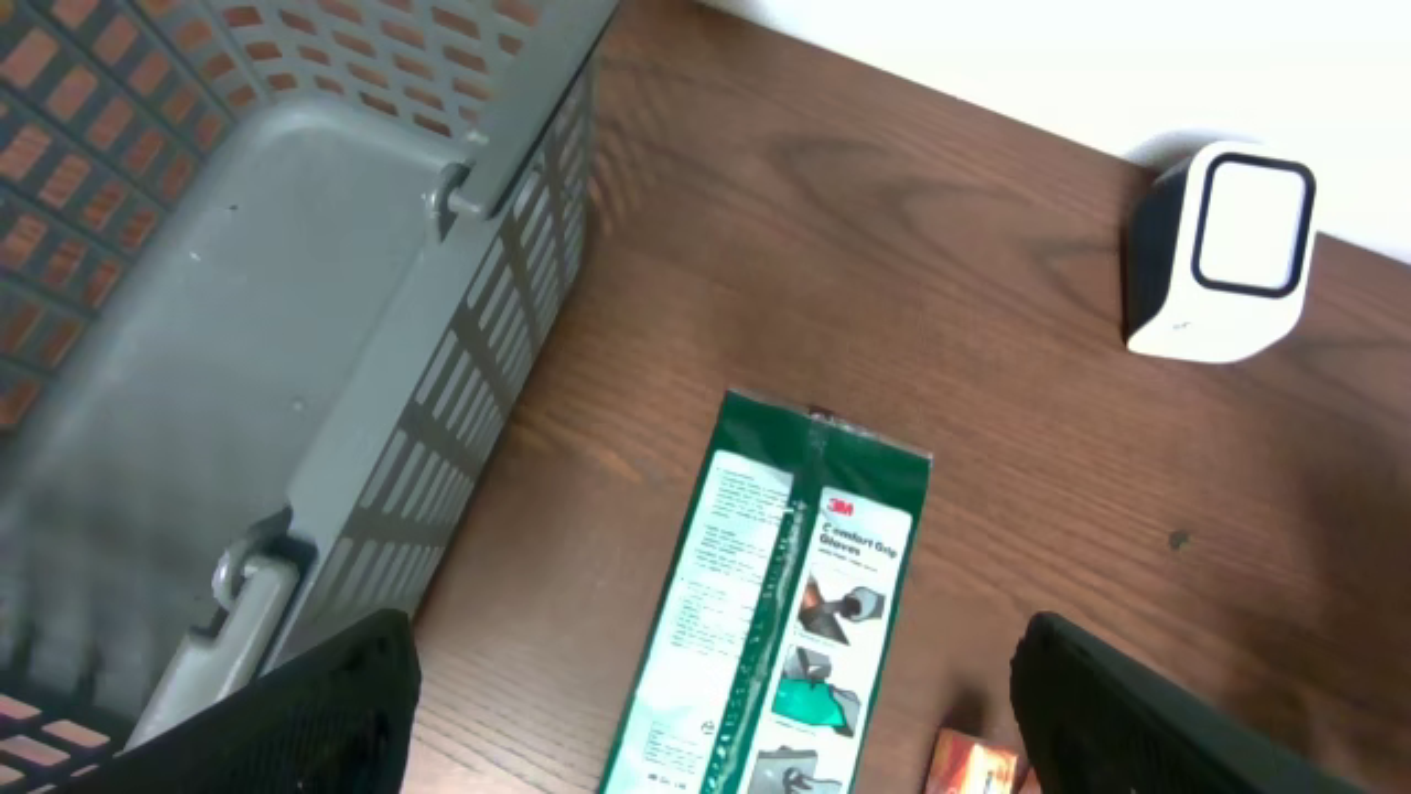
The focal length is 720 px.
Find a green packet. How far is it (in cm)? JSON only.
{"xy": [752, 702], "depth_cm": 40.3}
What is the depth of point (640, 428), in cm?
44.9
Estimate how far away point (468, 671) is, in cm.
40.5
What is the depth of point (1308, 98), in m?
0.441
